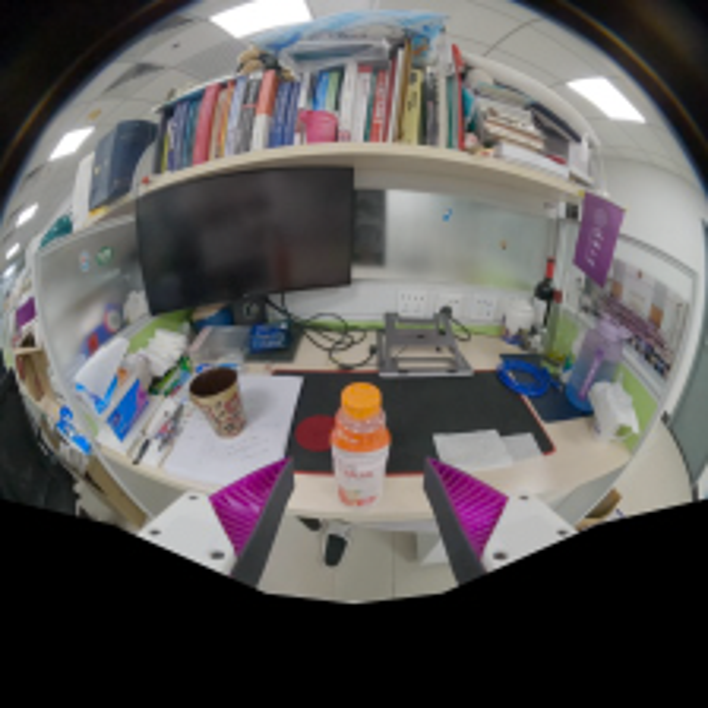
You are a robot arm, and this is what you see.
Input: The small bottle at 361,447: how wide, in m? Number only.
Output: 0.062
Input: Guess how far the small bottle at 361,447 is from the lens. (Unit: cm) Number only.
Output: 27.4
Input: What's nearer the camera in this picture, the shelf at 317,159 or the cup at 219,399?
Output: cup
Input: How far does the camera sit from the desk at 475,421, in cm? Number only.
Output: 49.4
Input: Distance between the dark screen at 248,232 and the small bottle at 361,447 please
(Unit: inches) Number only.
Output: 21.7
